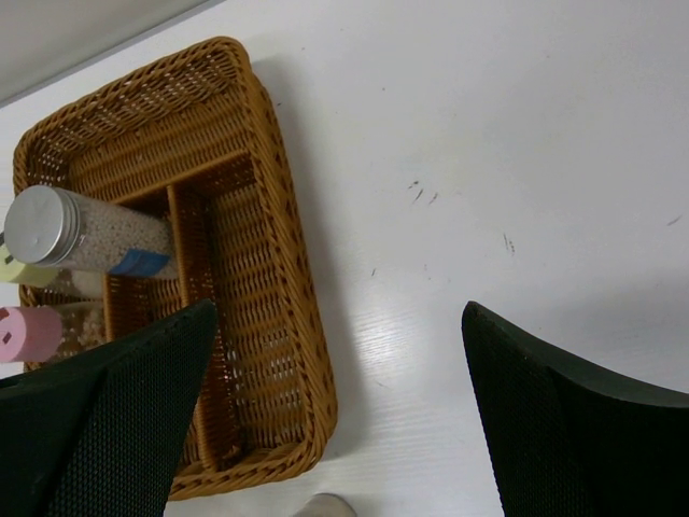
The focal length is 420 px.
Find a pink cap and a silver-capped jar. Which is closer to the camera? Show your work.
Pink cap: at (29, 329), depth ~ 34.1 cm
Silver-capped jar: at (56, 226), depth ~ 29.2 cm
Depths: 29.2 < 34.1
Closer to the camera: silver-capped jar
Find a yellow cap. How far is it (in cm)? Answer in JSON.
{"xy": [15, 271], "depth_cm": 35.1}
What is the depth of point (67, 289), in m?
0.40
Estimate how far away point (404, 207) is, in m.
0.38
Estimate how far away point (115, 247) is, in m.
0.34
